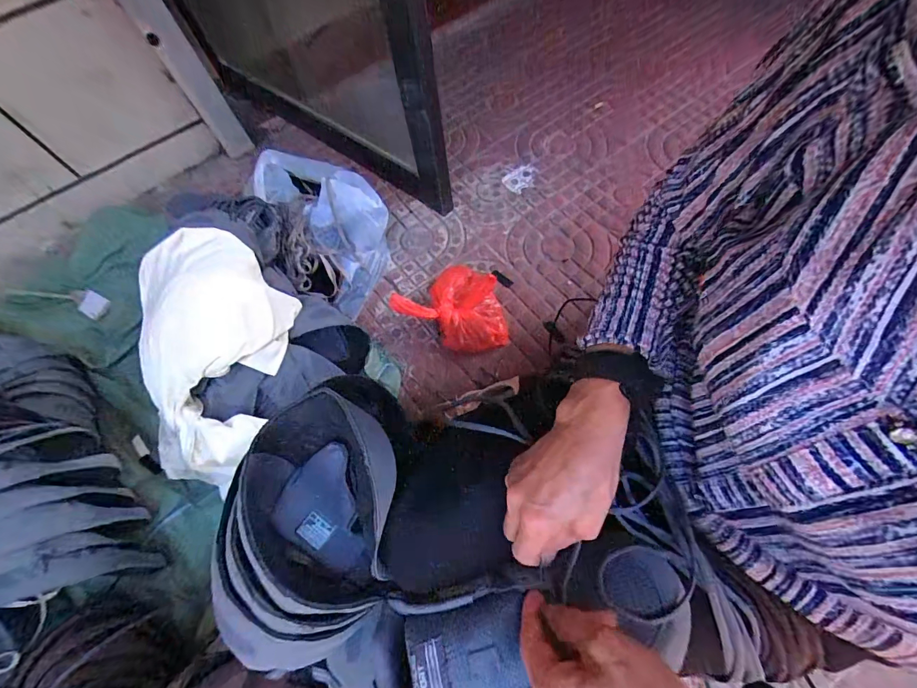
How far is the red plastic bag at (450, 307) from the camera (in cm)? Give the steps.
Edge pixels: (389, 307), (502, 307)
Actual size ~ 24.1 cm
Size in the image = 502 - 389 = 113 px
Focal length ~ 390 px
Distance = focal length * actual size / size in the image = 390 * 24.1 / 113 = 83.2 cm
